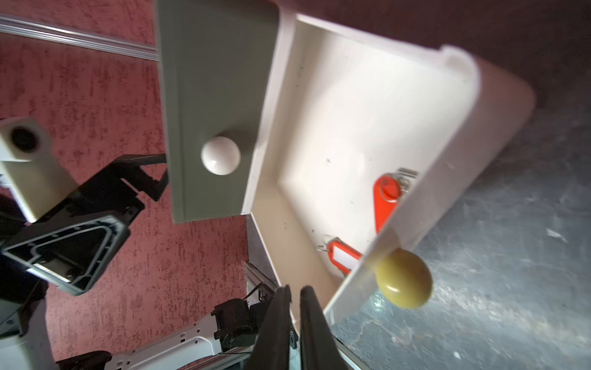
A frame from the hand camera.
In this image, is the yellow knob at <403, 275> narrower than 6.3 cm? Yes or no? yes
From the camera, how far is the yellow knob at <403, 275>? It's about 11.2 cm away.
